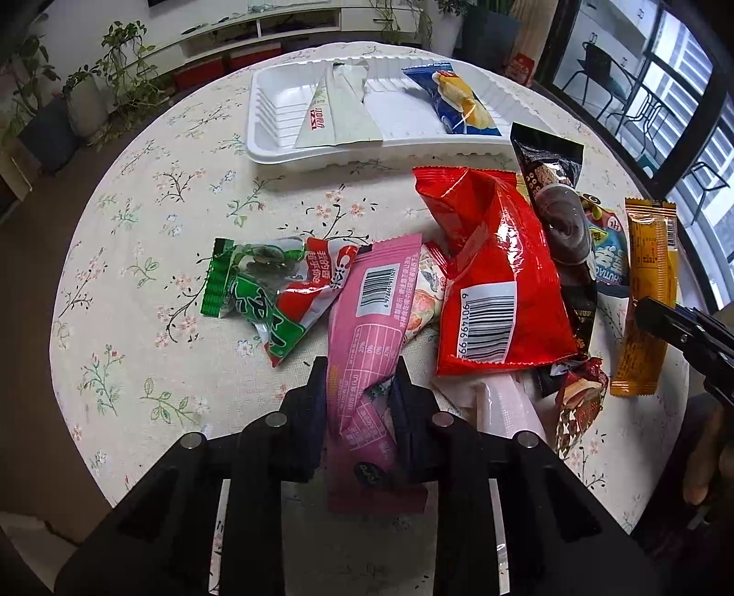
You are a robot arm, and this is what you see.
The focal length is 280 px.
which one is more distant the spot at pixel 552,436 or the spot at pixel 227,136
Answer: the spot at pixel 227,136
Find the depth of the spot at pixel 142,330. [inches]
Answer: around 4.5 inches
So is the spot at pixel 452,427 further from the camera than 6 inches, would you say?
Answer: no
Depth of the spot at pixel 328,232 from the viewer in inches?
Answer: around 5.6 inches
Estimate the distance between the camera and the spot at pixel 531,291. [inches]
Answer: around 3.8 inches
